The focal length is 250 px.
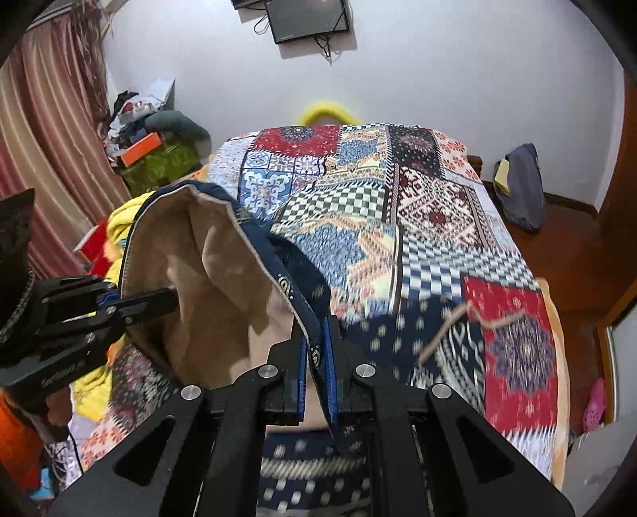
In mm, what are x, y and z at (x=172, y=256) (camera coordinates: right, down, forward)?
(-89, -4, 141)

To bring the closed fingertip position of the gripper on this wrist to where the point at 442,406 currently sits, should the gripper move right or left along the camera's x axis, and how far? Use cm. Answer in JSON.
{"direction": "right", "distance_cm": 3.8}

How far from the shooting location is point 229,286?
0.479 ft

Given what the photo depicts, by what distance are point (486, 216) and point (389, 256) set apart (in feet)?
0.978

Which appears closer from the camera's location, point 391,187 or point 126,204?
point 391,187

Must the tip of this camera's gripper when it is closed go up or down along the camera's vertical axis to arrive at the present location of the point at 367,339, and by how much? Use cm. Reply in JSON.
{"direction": "down", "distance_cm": 4.1}

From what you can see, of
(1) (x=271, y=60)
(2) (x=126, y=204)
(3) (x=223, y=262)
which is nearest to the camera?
(3) (x=223, y=262)

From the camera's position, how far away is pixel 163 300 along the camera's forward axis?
0.457ft

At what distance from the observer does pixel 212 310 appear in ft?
0.525

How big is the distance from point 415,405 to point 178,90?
1.913 m

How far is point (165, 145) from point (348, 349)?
67.07 inches

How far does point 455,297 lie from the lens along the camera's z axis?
0.873 ft

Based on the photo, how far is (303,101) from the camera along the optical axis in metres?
1.170

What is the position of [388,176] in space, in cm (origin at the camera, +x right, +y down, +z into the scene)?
(16.1, -17.9, 46.9)

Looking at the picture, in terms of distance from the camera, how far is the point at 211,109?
1.295m

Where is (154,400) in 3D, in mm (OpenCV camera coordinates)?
(-217, 190, 250)

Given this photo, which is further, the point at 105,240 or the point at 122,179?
the point at 122,179

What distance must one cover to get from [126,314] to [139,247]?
4.2 cm

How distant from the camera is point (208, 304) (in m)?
0.159

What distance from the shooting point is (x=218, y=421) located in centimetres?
6.2

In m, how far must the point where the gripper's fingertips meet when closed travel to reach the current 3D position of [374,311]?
0.163

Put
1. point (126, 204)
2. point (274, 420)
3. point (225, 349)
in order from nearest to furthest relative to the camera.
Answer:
point (274, 420)
point (225, 349)
point (126, 204)

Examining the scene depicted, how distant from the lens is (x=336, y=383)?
0.243 ft

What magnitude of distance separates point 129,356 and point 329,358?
0.446 metres

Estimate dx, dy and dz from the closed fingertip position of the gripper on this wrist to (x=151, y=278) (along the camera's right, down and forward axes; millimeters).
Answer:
(-108, -26, 10)

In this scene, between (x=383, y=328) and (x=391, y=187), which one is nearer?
(x=383, y=328)

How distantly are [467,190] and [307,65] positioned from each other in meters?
1.092
